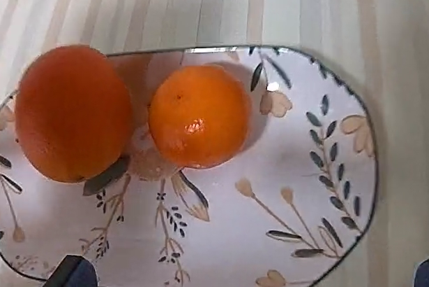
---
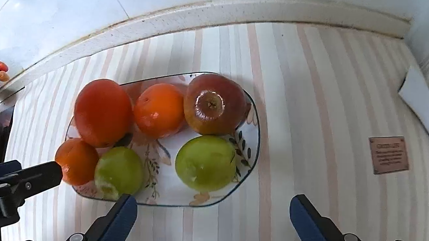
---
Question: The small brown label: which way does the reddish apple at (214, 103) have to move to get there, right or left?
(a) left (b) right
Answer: (b) right

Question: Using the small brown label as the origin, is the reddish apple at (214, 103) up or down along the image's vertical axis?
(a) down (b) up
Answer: (b) up

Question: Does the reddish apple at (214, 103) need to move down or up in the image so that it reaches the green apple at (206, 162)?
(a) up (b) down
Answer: (b) down

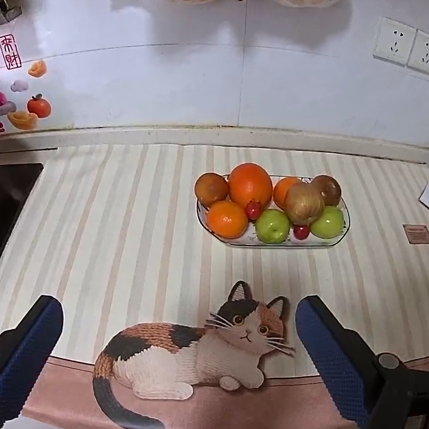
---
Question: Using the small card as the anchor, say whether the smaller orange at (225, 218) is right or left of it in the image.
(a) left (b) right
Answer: (a) left

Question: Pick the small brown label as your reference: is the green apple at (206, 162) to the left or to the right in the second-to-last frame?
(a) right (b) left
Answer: (b) left

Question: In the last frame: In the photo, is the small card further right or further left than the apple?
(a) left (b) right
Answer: (b) right

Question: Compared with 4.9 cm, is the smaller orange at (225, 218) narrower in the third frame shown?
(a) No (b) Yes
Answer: (a) No

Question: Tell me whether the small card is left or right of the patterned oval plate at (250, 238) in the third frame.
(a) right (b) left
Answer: (a) right

